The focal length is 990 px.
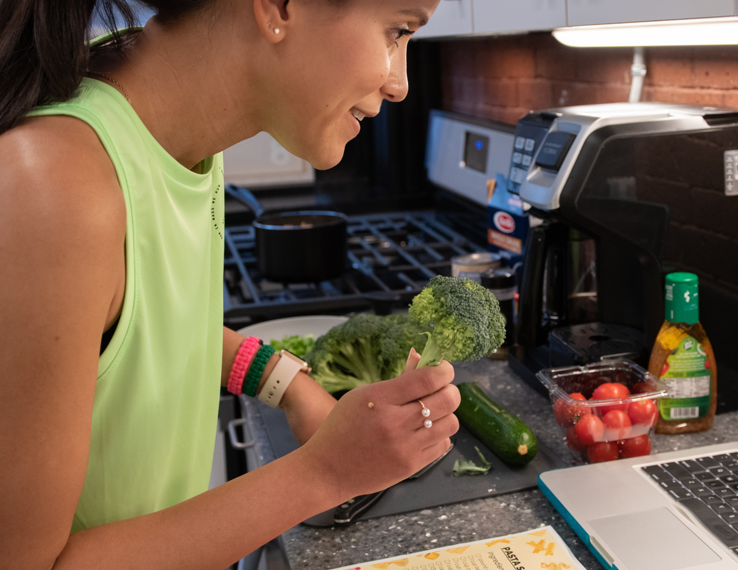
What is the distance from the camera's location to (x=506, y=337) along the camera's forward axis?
1768 millimetres

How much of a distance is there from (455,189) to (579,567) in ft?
6.41

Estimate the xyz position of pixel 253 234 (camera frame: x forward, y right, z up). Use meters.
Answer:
(2.98, -0.34, 0.15)

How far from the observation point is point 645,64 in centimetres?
188

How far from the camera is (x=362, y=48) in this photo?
0.88 m

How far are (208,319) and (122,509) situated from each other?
0.19m

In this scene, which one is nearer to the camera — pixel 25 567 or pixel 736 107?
pixel 25 567

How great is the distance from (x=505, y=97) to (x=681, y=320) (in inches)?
59.4

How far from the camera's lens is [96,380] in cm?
81

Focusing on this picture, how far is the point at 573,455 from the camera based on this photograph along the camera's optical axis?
134cm

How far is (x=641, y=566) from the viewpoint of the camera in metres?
1.02

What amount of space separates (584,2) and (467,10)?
61 cm

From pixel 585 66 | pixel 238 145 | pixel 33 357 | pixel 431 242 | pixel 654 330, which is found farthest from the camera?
pixel 238 145

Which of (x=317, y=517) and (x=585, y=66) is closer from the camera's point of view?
(x=317, y=517)

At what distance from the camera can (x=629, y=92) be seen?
1951 millimetres

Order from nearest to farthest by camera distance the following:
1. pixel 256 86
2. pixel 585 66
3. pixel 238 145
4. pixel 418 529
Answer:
pixel 256 86
pixel 418 529
pixel 585 66
pixel 238 145

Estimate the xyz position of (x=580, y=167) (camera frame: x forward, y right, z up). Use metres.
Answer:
(1.35, 0.29, 0.16)

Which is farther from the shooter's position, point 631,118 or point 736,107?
point 736,107

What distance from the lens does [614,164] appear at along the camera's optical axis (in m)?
1.36

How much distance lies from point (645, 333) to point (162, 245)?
0.83 metres

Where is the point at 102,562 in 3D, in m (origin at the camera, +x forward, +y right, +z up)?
(0.80, -0.20, -0.21)

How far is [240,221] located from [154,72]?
2.24 m

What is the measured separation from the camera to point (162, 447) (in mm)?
937
